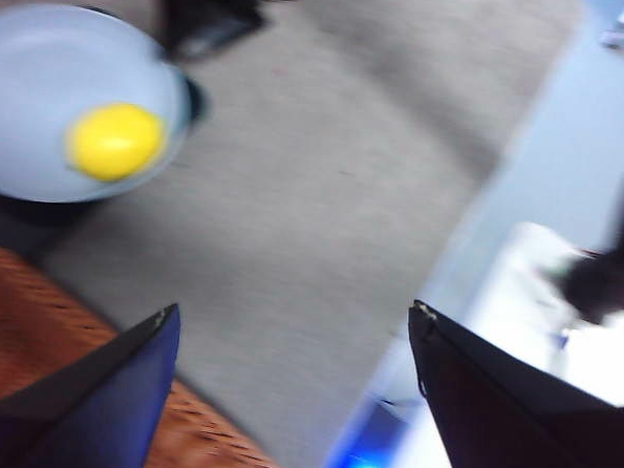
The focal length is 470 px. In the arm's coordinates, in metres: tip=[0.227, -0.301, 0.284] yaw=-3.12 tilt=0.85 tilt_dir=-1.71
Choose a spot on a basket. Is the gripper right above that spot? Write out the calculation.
Basket: at (5, 315)
Spot straight below the gripper: (233, 414)
Offset right in the picture ~ -0.172 m
Offset up in the picture ~ 0.064 m
Picture right, in the arm's axes = (cos(yaw), sin(yaw)) = (cos(-3.12), sin(-3.12)) = (-1.000, -0.022)
Picture up, in the arm's axes = (-sin(yaw), cos(yaw)) = (0.022, -1.000)
Move = offset right * picture right + offset up * picture up = -0.172 * (-1.000, -0.022) + 0.064 * (0.022, -1.000) = (0.173, -0.060) m
Goal = tip + move = (0.227, -0.301) + (0.173, -0.060) = (0.400, -0.361) m
Distance to move = sqrt(0.173**2 + (-0.060)**2) = 0.183 m
Lined up (within 0.02 m)? 0.183 >= 0.02, so no
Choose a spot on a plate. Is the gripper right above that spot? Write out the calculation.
Plate: at (16, 84)
Spot straight below the gripper: (233, 414)
Offset right in the picture ~ -0.218 m
Offset up in the picture ~ 0.281 m
Picture right, in the arm's axes = (cos(yaw), sin(yaw)) = (cos(-3.12), sin(-3.12)) = (-1.000, -0.022)
Picture up, in the arm's axes = (-sin(yaw), cos(yaw)) = (0.022, -1.000)
Move = offset right * picture right + offset up * picture up = -0.218 * (-1.000, -0.022) + 0.281 * (0.022, -1.000) = (0.224, -0.276) m
Goal = tip + move = (0.227, -0.301) + (0.224, -0.276) = (0.451, -0.577) m
Distance to move = sqrt(0.224**2 + (-0.276)**2) = 0.355 m
Lined up (within 0.02 m)? 0.355 >= 0.02, so no
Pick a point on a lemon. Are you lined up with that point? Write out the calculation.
Lemon: at (112, 143)
Spot straight below the gripper: (233, 414)
Offset right in the picture ~ -0.113 m
Offset up in the picture ~ 0.196 m
Picture right, in the arm's axes = (cos(yaw), sin(yaw)) = (cos(-3.12), sin(-3.12)) = (-1.000, -0.022)
Picture up, in the arm's axes = (-sin(yaw), cos(yaw)) = (0.022, -1.000)
Move = offset right * picture right + offset up * picture up = -0.113 * (-1.000, -0.022) + 0.196 * (0.022, -1.000) = (0.117, -0.194) m
Goal = tip + move = (0.227, -0.301) + (0.117, -0.194) = (0.344, -0.495) m
Distance to move = sqrt(0.117**2 + (-0.194)**2) = 0.227 m
Lined up (within 0.02 m)? 0.227 >= 0.02, so no
